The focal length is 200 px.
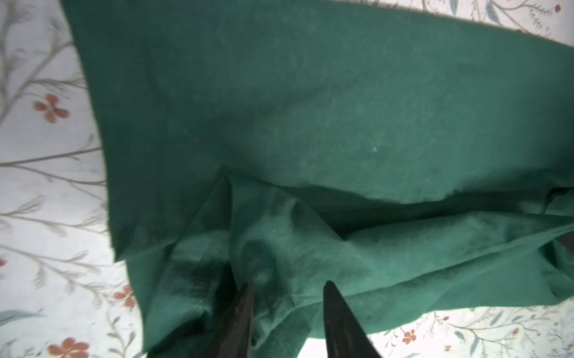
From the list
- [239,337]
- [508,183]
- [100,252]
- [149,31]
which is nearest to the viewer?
[239,337]

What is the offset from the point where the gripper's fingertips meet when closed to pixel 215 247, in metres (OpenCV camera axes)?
(-0.040, -0.015, 0.021)

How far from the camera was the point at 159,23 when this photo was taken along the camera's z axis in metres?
0.093

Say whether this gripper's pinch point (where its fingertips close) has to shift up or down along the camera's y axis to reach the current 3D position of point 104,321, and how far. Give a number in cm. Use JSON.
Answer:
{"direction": "down", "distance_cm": 3.1}

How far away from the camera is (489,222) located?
0.151 metres

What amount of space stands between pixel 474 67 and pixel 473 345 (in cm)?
29.9

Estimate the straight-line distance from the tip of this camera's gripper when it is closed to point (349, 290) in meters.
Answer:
0.051

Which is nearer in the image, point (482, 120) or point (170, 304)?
point (170, 304)

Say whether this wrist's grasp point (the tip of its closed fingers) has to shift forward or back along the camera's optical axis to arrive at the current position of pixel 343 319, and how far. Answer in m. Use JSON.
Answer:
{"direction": "back", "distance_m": 0.024}

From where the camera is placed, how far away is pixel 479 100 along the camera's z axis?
15.2 centimetres

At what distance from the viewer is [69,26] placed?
0.292ft

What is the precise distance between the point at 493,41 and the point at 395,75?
8.5cm

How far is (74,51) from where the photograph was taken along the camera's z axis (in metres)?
0.093

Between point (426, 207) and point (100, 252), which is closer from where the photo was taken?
point (100, 252)

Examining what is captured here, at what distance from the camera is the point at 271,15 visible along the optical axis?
4.23 inches

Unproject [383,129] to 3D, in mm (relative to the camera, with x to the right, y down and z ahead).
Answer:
(65, -31, 137)

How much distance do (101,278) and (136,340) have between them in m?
0.048

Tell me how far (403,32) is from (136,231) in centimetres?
19.2

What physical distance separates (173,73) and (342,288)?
0.144 m

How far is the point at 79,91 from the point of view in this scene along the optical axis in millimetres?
97

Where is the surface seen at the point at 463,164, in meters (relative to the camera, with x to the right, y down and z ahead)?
(0.139, -0.011, 0.159)

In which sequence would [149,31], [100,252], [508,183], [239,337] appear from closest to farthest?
[239,337], [149,31], [100,252], [508,183]

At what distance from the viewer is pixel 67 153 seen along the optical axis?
101 millimetres

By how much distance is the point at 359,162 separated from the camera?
0.137 m

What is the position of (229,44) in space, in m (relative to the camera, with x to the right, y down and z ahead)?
(-0.030, -0.066, 0.105)

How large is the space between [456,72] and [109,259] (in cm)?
25.2

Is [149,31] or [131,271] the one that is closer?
[149,31]
